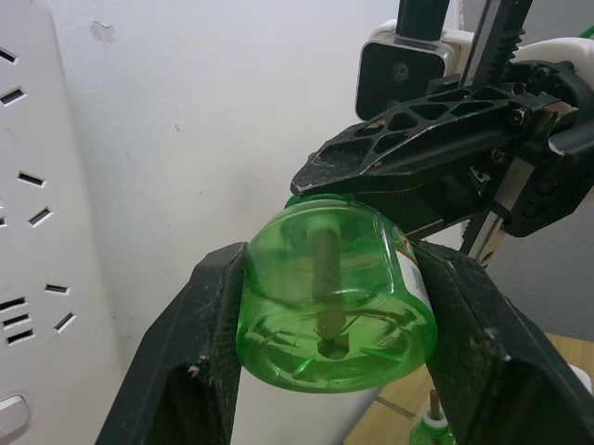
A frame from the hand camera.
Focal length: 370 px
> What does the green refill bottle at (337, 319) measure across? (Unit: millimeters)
38 millimetres
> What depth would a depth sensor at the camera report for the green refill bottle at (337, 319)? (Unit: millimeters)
74 millimetres
